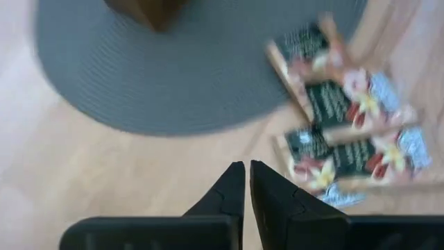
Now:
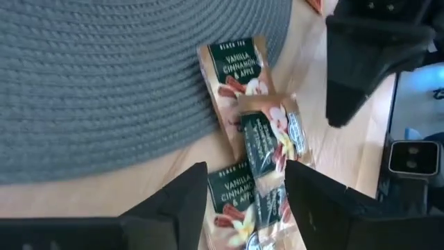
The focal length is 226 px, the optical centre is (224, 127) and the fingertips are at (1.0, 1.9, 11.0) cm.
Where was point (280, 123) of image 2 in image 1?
[357, 86]
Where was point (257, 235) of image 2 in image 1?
[337, 184]
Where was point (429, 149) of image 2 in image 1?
out of view
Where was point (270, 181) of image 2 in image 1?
[347, 139]
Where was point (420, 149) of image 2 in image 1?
out of view
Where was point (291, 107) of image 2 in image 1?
[377, 69]
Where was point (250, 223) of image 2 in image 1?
[329, 173]
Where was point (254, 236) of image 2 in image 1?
[334, 185]
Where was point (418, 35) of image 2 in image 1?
out of view
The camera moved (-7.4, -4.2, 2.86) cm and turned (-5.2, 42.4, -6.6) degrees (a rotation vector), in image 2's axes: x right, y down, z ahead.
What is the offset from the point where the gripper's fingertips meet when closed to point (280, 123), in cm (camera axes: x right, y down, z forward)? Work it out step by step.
Match in image 1: (357, 86)
Lens distortion: small
With the camera's turn undone = (357, 86) rotated by (5.2, -42.4, 6.6) degrees = (182, 75)
Shift in x = 182 - 280 = -98 px
Pixels from centre = 182 - 224 = -42 px
Depth = (focal length · move right - pixels from centre · move ahead) / shift = (226 · (-7.4) - (-42) · 2.86) / (-98) = (-1672.4 - (-120.12)) / (-98) = -1552.28 / (-98) = 15.8 cm
Right of the camera = (x - centre x) · depth / focal length = (280 - 224) · 15.8 / 226 = 3.9 cm
Down from the camera = (y - centre y) · depth / focal length = (123 - 127) · 15.8 / 226 = -0.3 cm
Offset = (right, down, depth) - fingertips = (3.9, -0.3, 15.8) - (1.0, 1.9, 11.0) = (2.9, -2.2, 4.8) cm
Would the fingertips close on that exact spot? no
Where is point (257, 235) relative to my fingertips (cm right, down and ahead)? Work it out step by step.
Match in image 1: (337, 184)
Lens distortion: small
With the camera's turn undone = (337, 184) rotated by (5.2, -42.4, 6.6) degrees = (154, 161)
Shift in x = 154 - 257 = -103 px
Pixels from centre = 154 - 224 = -70 px
Depth = (focal length · move right - pixels from centre · move ahead) / shift = (226 · (-7.4) - (-70) · 2.86) / (-103) = (-1672.4 - (-200.2)) / (-103) = -1472.2 / (-103) = 14.3 cm
Right of the camera = (x - centre x) · depth / focal length = (257 - 224) · 14.3 / 226 = 2.1 cm
Down from the camera = (y - centre y) · depth / focal length = (235 - 127) · 14.3 / 226 = 6.8 cm
Offset = (right, down, depth) - fingertips = (2.1, 6.8, 14.3) - (1.0, 1.9, 11.0) = (1.1, 4.9, 3.3) cm
Would the fingertips close on that exact spot? no
